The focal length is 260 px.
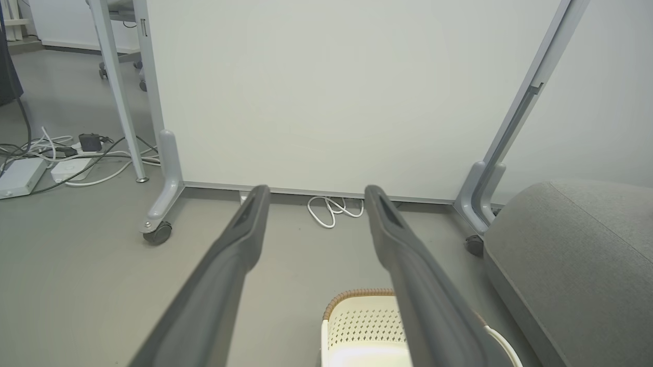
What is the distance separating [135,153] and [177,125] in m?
0.278

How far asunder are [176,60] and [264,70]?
208mm

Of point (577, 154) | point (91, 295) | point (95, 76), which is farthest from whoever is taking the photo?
point (95, 76)

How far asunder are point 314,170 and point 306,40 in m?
0.360

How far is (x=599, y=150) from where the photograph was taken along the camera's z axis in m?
0.803

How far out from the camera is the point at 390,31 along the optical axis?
1.917 feet

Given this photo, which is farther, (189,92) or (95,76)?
(95,76)

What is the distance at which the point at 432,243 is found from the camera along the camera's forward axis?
2.689ft

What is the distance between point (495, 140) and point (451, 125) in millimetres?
175

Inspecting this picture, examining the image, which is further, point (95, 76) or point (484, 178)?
point (95, 76)

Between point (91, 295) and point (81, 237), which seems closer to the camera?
point (91, 295)

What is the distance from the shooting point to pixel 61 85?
151.1 cm

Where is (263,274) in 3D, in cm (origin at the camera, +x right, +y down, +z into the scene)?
(-15.6, 22.7, 63.8)

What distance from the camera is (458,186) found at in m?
0.867

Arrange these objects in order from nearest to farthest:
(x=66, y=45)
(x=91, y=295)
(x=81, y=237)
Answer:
(x=91, y=295) → (x=81, y=237) → (x=66, y=45)

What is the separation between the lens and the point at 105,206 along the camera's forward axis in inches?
29.32

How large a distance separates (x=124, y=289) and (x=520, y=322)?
2.879 ft

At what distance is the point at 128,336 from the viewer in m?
0.478

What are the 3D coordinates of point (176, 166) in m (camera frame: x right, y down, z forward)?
(-0.440, -0.049, 0.739)

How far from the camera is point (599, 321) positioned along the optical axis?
1.248 feet

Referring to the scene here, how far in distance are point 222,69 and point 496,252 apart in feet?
2.648

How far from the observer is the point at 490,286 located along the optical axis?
2.313 ft

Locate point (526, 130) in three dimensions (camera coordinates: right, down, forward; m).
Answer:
(0.619, -0.165, 0.761)
